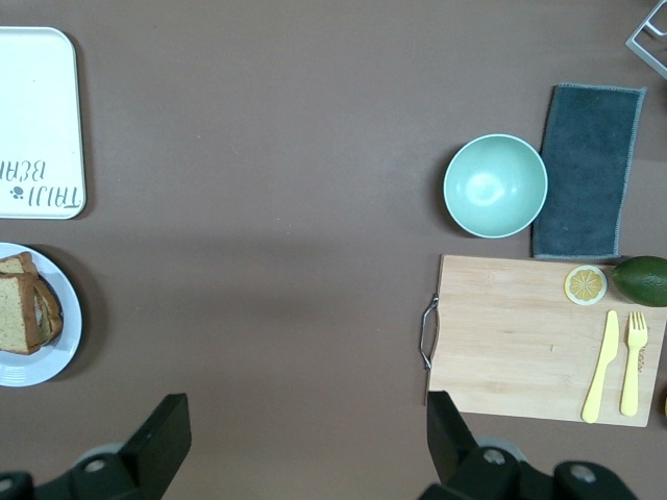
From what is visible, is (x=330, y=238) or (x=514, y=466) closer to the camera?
(x=514, y=466)

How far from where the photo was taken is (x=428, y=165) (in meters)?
0.569

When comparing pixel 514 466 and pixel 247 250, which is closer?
pixel 514 466

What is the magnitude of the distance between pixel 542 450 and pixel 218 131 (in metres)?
0.682

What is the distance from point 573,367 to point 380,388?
0.937 ft

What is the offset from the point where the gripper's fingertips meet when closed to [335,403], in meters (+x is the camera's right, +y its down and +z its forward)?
(0.010, 0.175, 0.457)

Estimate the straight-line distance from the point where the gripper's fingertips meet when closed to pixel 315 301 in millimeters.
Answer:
438

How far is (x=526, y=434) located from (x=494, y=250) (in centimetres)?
29.1

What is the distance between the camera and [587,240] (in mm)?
572

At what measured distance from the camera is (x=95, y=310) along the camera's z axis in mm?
619

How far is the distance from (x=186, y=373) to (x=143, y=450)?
1.829 feet

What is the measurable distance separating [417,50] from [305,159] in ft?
0.700

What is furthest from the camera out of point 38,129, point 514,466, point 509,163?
point 38,129

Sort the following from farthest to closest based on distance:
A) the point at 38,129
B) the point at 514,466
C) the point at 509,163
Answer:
1. the point at 38,129
2. the point at 509,163
3. the point at 514,466

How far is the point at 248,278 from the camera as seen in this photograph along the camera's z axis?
23.63 inches

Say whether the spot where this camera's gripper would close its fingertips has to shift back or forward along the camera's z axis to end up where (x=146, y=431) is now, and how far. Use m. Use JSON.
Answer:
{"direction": "back", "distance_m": 0.044}

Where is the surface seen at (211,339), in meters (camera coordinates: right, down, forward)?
(-0.191, 0.134, 0.615)

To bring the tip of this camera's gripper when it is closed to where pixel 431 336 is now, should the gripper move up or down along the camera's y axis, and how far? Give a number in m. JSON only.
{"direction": "down", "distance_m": 0.067}

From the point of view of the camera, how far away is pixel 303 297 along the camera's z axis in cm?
60.1

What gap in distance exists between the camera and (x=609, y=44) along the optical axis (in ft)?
1.769

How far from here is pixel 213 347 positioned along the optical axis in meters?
0.617

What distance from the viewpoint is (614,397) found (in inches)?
23.31

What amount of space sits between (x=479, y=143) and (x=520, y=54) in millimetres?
141

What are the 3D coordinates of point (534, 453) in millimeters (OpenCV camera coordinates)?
(306, 312, 615)

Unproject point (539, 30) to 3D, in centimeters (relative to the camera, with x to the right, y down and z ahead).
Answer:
(27.5, -29.9, 54.0)

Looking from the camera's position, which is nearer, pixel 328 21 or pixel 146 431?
pixel 146 431

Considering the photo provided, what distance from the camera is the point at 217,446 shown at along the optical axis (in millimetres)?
639
